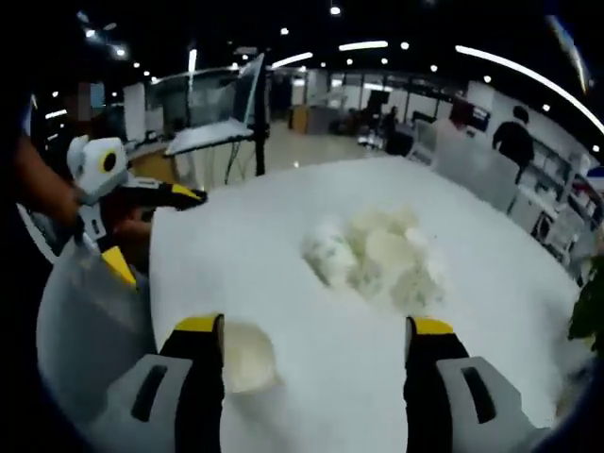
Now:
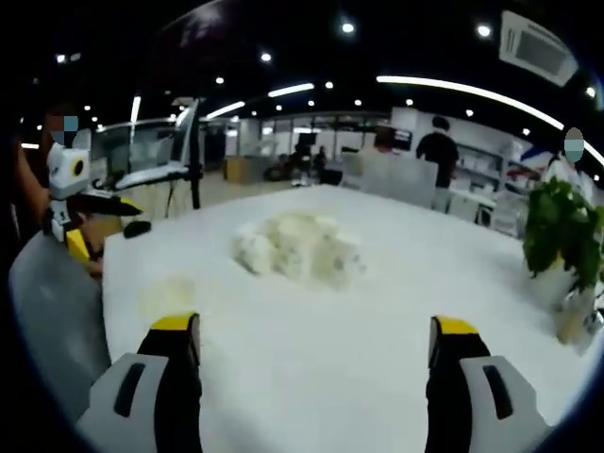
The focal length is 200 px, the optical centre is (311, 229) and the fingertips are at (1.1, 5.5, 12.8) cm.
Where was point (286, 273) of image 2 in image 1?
[362, 289]
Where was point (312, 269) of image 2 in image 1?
[391, 289]
